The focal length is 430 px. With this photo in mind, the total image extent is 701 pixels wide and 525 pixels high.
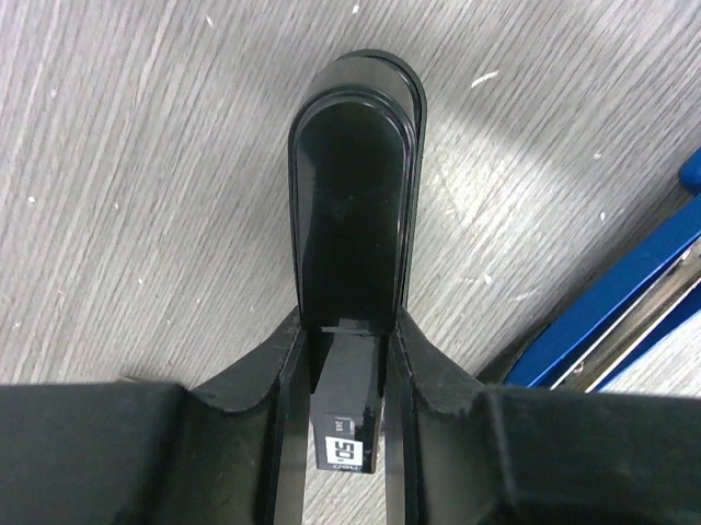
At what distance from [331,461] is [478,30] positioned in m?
0.161

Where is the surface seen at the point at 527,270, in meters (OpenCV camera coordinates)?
(0.072, 0.003, 0.174)

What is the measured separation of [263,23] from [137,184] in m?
0.078

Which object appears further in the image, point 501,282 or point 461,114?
point 501,282

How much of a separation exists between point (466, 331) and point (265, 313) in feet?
0.284

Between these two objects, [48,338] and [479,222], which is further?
[48,338]

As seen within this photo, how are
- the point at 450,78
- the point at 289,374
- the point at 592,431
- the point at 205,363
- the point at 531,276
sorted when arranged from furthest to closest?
the point at 205,363, the point at 531,276, the point at 450,78, the point at 289,374, the point at 592,431

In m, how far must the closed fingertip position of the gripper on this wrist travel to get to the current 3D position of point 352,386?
0.028

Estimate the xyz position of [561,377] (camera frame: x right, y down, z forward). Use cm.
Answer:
(7.9, 4.2, 15.9)

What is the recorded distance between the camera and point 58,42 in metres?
0.153

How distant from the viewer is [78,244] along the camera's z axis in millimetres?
179

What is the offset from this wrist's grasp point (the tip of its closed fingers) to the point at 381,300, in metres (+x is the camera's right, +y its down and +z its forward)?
(0.010, -0.008, -0.039)

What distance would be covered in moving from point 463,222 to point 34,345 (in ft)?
0.656

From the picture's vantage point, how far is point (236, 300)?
0.184 meters

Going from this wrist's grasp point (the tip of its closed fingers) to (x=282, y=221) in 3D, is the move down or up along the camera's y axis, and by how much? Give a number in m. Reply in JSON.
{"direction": "up", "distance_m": 0.034}

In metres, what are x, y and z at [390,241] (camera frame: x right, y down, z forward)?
(0.009, -0.005, 0.100)

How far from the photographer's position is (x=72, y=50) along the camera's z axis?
15.4cm

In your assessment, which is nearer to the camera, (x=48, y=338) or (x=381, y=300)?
(x=381, y=300)

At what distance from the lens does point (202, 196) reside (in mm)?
170

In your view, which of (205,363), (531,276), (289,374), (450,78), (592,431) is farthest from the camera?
(205,363)

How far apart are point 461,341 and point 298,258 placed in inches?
4.19

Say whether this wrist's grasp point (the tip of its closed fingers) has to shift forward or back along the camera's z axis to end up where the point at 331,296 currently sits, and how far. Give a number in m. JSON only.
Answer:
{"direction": "back", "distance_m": 0.038}

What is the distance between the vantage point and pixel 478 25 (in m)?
0.146

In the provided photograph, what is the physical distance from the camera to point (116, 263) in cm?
18.1

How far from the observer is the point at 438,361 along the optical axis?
9.4cm

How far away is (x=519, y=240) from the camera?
17.0 cm
